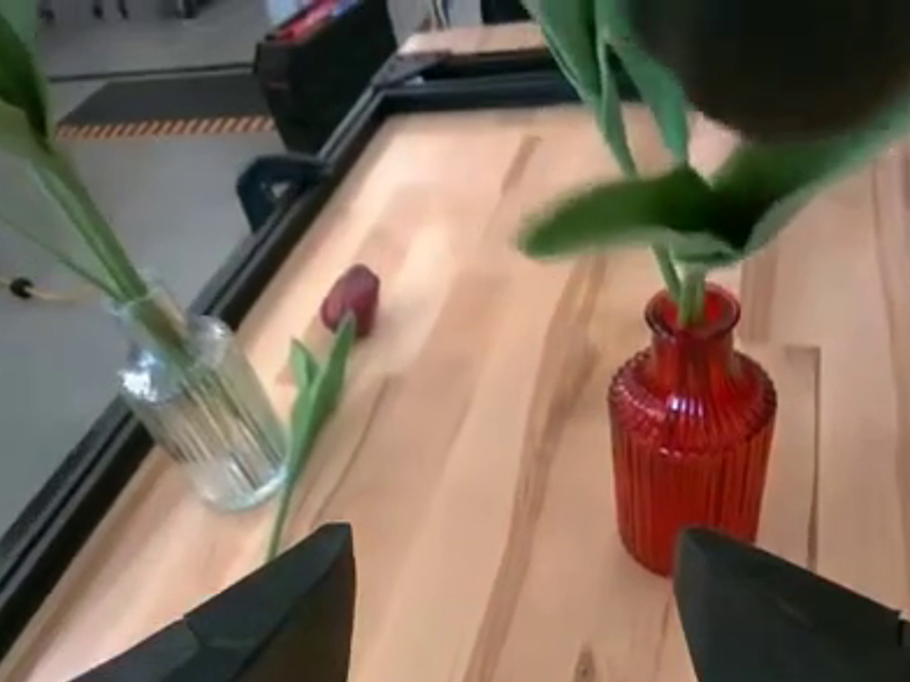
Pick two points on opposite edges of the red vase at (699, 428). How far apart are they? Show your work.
Physical size ≈ 5.5 cm
Endpoints: (611, 435), (771, 424)
Apparent size = √((771 - 611)² + (435 - 424)²) = 160 px
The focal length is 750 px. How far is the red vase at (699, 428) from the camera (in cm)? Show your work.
Distance = focal length · physical size / apparent size = 750 · 5.5 / 160 = 25.8 cm
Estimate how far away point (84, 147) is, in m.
3.055
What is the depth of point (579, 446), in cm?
38.2
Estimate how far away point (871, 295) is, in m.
0.410
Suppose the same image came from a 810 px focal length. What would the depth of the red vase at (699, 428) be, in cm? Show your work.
Distance = focal length · physical size / apparent size = 810 · 5.5 / 160 = 27.8 cm
